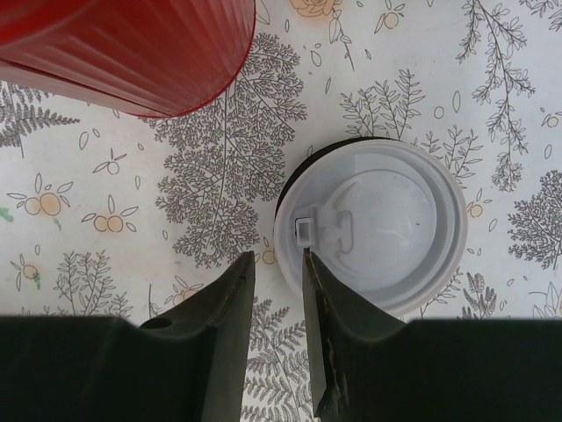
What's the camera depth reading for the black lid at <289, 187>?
~169 mm.
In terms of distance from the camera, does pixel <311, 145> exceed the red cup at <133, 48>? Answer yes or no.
Yes.
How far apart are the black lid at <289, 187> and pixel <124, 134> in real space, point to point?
~95 mm.
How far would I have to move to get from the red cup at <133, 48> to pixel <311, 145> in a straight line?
~123 mm.
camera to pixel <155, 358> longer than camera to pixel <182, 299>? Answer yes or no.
No.
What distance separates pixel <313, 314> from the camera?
~95 mm.
